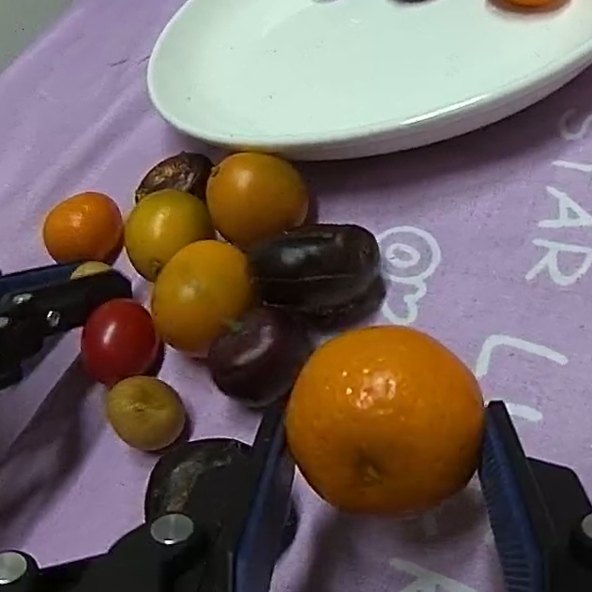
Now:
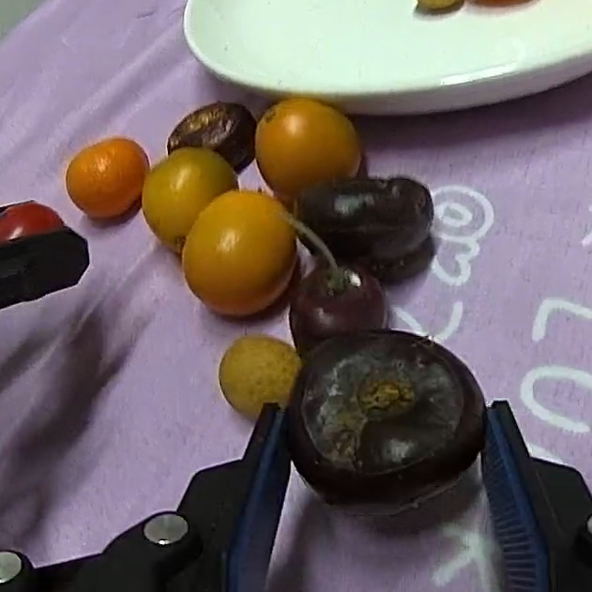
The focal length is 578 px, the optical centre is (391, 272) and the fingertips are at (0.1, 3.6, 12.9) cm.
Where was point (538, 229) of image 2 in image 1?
[483, 266]
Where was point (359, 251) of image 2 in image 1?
[306, 300]
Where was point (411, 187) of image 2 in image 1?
[356, 234]
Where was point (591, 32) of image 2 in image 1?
[539, 60]
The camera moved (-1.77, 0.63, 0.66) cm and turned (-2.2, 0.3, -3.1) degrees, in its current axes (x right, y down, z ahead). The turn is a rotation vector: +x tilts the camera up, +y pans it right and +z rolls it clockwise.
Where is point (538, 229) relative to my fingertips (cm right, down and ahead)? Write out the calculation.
Match in image 1: (483, 266)
Lens distortion: small
Without the rotation = (483, 266) rotated by (2.2, -0.3, 3.1) degrees = (481, 249)
Parallax in x = 481 - 538 = -57 px
Pixels from centre = 481 - 391 = 90 px
Depth = (focal length * move right - pixels from centre * move ahead) / parallax = (578 * (-1.77) - 90 * 0.66) / (-57) = (-1023.06 - 59.4) / (-57) = -1082.46 / (-57) = 19.0 cm
Right of the camera = (x - centre x) * depth / focal length = (538 - 391) * 19.0 / 578 = 4.8 cm
Down from the camera = (y - centre y) * depth / focal length = (229 - 272) * 19.0 / 578 = -1.4 cm
From the fingertips = (right, down, depth) - fingertips = (4.8, -1.4, 19.0) - (0.1, 3.6, 12.9) = (4.7, -5.0, 6.1) cm
Between the fingers? no
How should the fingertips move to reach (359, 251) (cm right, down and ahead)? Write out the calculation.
Match in image 1: (306, 300)
Lens distortion: small
Without the rotation = (306, 300) rotated by (2.2, -0.3, 3.1) degrees = (302, 273)
Parallax in x = 302 - 359 = -57 px
Pixels from centre = 302 - 391 = -89 px
Depth = (focal length * move right - pixels from centre * move ahead) / parallax = (578 * (-1.77) - (-89) * 0.66) / (-57) = (-1023.06 - (-58.74)) / (-57) = -964.32 / (-57) = 16.9 cm
Right of the camera = (x - centre x) * depth / focal length = (359 - 391) * 16.9 / 578 = -0.9 cm
Down from the camera = (y - centre y) * depth / focal length = (251 - 272) * 16.9 / 578 = -0.6 cm
From the fingertips = (right, down, depth) - fingertips = (-0.9, -0.6, 16.9) - (0.1, 3.6, 12.9) = (-1.0, -4.2, 4.0) cm
Between the fingers? no
